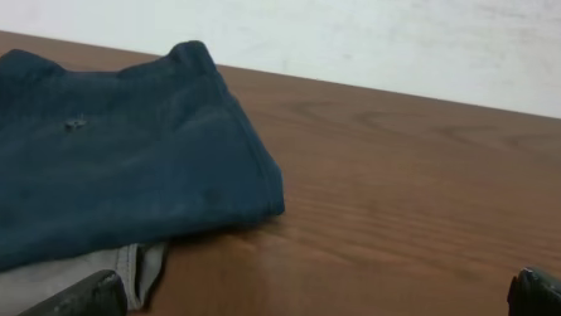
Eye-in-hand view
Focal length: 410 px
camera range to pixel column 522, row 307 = 8.6 cm
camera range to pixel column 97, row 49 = 63.8 cm
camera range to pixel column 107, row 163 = 28.6 cm
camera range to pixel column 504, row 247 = 34.8 cm
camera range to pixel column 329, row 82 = 61.3 cm
